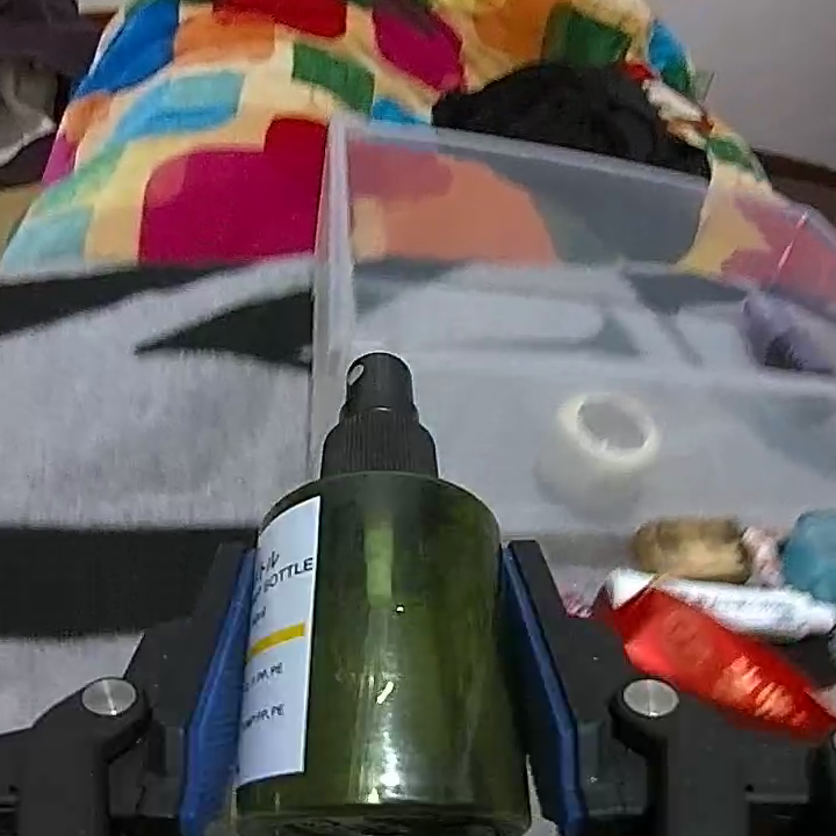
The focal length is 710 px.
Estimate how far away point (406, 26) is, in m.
0.791
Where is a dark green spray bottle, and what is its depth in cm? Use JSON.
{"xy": [379, 741], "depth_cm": 7.9}
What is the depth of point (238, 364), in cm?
25.9
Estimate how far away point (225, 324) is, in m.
0.276
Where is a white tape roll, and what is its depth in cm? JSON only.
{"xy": [598, 453], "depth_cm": 20.4}
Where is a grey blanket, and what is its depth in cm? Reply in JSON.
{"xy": [88, 432], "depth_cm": 22.5}
